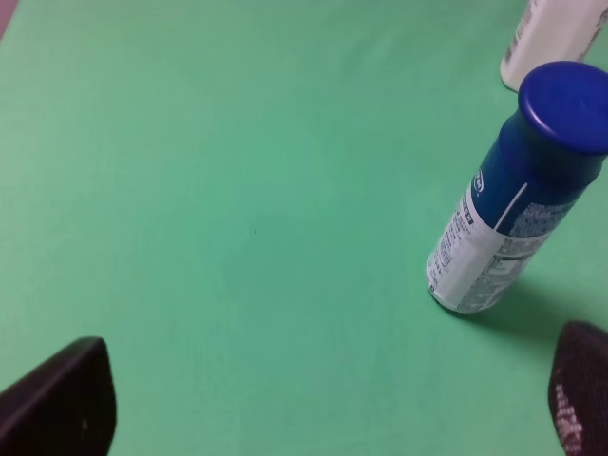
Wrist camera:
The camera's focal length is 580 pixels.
the spot at pixel (x=103, y=107) → the small white bottle at (x=552, y=38) length ... 13.4 inches
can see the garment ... nope
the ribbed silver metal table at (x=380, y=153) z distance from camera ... can't see any ribbed silver metal table
